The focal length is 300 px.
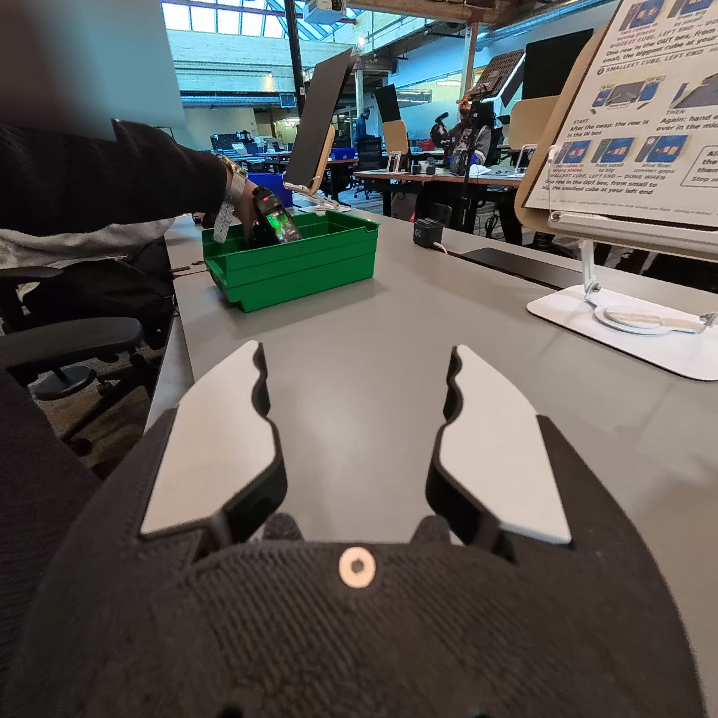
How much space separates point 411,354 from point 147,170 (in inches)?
16.83

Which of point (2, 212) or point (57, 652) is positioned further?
point (2, 212)

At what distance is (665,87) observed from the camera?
303mm

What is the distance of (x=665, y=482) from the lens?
9.21 inches

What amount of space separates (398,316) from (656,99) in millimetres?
355

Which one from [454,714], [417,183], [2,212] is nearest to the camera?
[454,714]

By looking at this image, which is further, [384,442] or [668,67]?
[668,67]

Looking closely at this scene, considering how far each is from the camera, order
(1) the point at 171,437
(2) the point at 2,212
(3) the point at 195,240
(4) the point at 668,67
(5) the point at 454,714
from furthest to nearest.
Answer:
(3) the point at 195,240 > (2) the point at 2,212 > (4) the point at 668,67 > (1) the point at 171,437 > (5) the point at 454,714

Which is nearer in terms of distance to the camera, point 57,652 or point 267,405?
point 57,652

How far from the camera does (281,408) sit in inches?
12.69

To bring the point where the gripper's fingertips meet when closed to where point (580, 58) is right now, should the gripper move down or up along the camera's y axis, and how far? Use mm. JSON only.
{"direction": "up", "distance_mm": 355}

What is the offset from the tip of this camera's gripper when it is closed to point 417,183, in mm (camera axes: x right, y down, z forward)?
(487, -1445, 2345)

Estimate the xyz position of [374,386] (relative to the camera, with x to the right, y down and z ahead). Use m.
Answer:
(0.017, 0.031, 0.344)

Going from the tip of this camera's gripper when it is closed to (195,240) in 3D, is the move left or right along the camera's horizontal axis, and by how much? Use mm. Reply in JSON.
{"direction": "left", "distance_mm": 521}

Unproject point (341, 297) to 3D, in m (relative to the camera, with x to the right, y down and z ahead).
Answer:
(-0.032, -0.111, 0.544)

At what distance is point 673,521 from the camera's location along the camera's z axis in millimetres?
211

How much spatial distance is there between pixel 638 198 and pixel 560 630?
0.430 metres

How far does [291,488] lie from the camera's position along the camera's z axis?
0.806ft

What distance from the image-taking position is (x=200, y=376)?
0.374 m

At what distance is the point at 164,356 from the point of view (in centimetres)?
48.9

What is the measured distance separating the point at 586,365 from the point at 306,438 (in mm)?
332

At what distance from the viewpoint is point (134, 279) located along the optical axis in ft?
3.145

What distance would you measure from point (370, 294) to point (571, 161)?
12.80 inches

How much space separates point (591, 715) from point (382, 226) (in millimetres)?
1073

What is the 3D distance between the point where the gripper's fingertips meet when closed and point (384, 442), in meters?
0.159

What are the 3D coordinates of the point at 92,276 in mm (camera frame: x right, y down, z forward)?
(-785, -244, 888)

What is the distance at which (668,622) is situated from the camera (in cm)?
4.8
